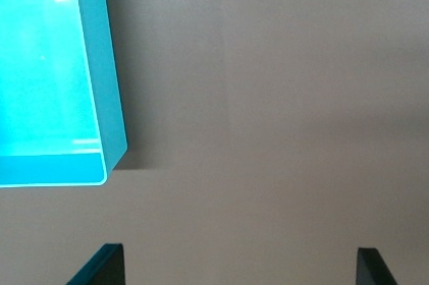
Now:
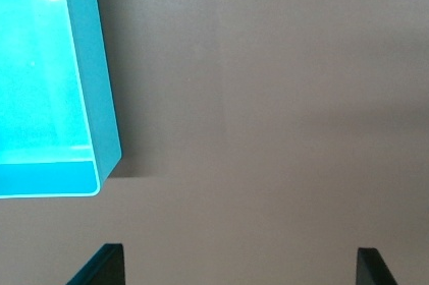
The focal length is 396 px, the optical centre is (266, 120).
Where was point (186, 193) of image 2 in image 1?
[190, 186]
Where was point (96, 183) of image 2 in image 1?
[103, 173]
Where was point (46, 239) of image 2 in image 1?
[52, 231]
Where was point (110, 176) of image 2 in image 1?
[116, 167]
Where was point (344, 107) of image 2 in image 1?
[345, 101]
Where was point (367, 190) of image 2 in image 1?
[367, 184]
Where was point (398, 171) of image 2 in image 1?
[398, 165]
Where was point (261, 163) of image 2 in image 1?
[263, 156]
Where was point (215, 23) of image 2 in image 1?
[220, 19]
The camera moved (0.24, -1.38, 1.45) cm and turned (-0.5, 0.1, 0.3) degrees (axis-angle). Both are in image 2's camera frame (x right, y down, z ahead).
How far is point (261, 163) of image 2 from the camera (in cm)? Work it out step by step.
Same point in image 1: (263, 156)
Lens distortion: small
With the camera's turn undone = (263, 156) rotated by (0.5, -0.1, -0.3) degrees = (262, 153)
Shift in y = 153 - 163 = -10 px
Pixels from centre = 153 - 120 = 33 px
Depth = (focal length * move down - pixels from centre * move ahead) / shift = (396 * (-1.38) - 33 * 1.45) / (-10) = (-546.48 - 47.85) / (-10) = -594.33 / (-10) = 59.4 cm
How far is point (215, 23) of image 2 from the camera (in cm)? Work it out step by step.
Same point in image 1: (220, 19)
Lens distortion: small
With the camera's turn undone = (220, 19) rotated by (0.5, -0.1, -0.3) degrees = (219, 16)
Shift in y = 16 - 23 = -7 px, too small to triangulate
Estimated depth ~ 53.8 cm
